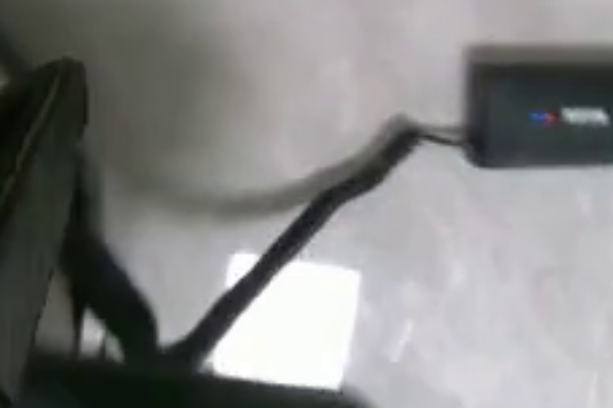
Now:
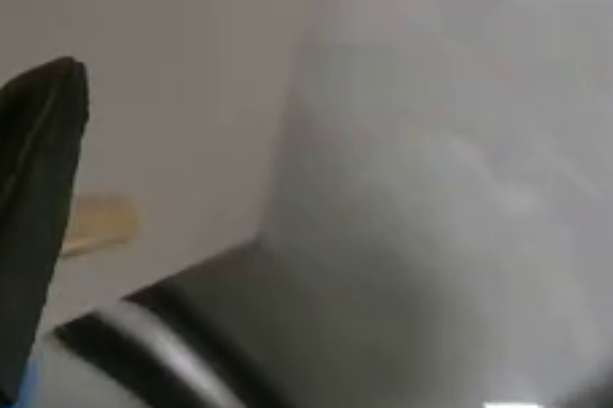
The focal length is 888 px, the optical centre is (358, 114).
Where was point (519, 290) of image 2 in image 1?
[295, 60]
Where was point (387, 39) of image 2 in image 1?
out of view
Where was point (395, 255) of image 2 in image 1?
[180, 10]
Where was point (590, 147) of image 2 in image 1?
out of view
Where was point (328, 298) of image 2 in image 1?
[107, 42]
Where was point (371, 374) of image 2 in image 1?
[141, 120]
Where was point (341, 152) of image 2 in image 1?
out of view
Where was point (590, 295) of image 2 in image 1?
[358, 74]
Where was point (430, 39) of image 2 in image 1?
out of view
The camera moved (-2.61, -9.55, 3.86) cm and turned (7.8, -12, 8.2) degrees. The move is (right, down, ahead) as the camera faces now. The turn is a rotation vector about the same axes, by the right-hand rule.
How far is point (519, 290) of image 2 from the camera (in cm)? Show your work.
Same point in image 1: (295, 60)
Lens distortion: small
Corrected for the turn = (295, 60) rotated by (-7.8, 12, -8.2) degrees = (483, 177)
Shift in y = 177 − 290 = -113 px
Pixels from centre = 177 − 114 = 63 px
Depth = (focal length × move down − pixels from centre × move ahead) / shift = (888 × (-9.55) − 63 × 3.86) / (-113) = (-8480.4 − 243.18) / (-113) = -8723.58 / (-113) = 77.2 cm
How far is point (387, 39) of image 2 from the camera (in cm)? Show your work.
Same point in image 1: out of view, so can't triangulate
Estimated depth ≈ 78.1 cm
